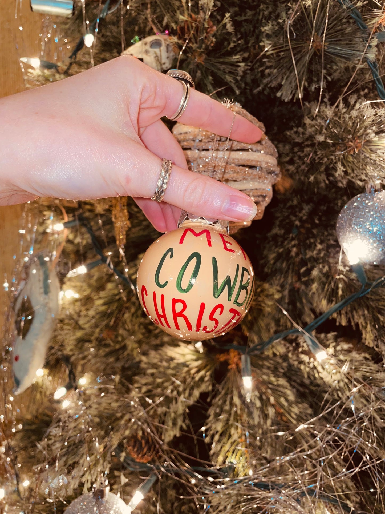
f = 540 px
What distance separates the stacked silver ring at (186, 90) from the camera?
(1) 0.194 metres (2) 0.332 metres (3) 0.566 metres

2

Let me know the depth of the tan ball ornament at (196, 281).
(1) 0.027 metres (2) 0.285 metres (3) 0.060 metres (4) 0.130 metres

2

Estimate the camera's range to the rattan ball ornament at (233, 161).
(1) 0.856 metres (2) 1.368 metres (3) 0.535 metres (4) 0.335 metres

4

